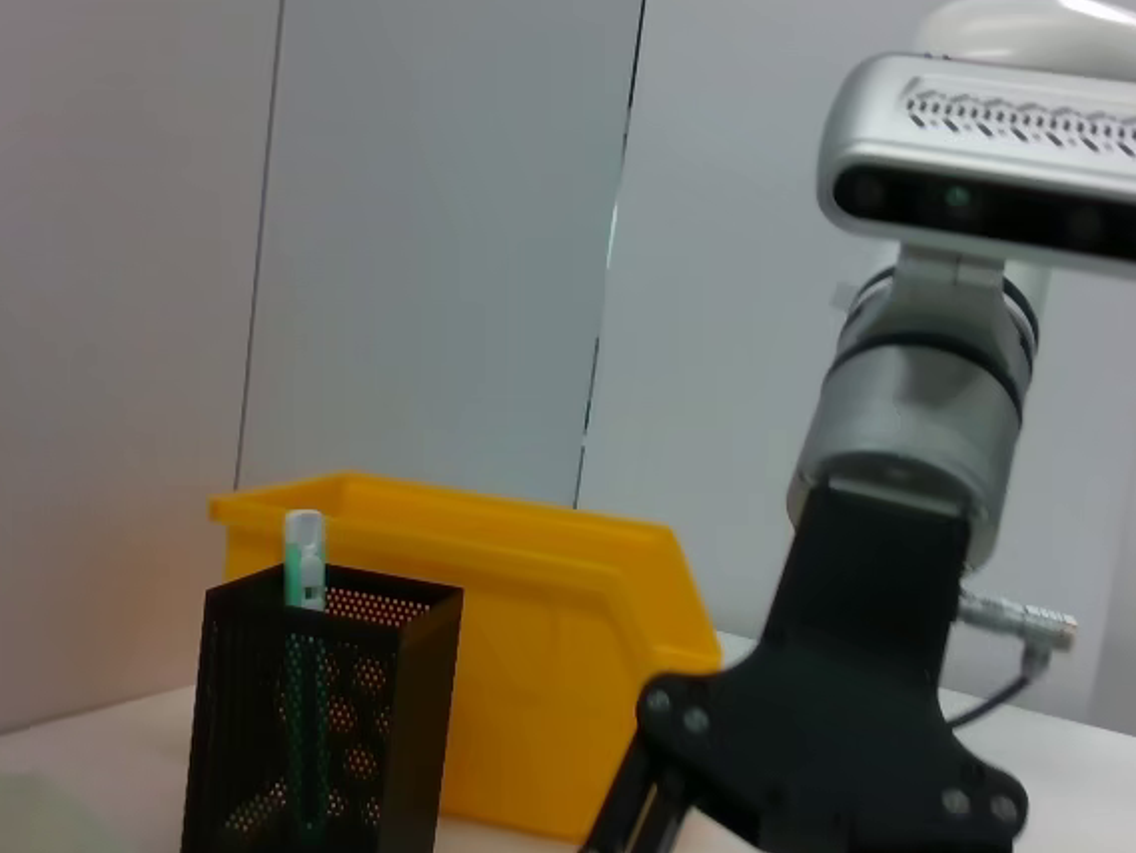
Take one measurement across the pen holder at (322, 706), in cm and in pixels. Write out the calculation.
Real size: about 9.6 cm
Edges: (193, 737), (443, 765)
Size in pixels = sqrt((443 - 193)^2 + (765 - 737)^2) = 252 px
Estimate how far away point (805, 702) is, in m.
0.295
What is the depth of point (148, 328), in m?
0.590
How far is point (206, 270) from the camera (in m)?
0.615
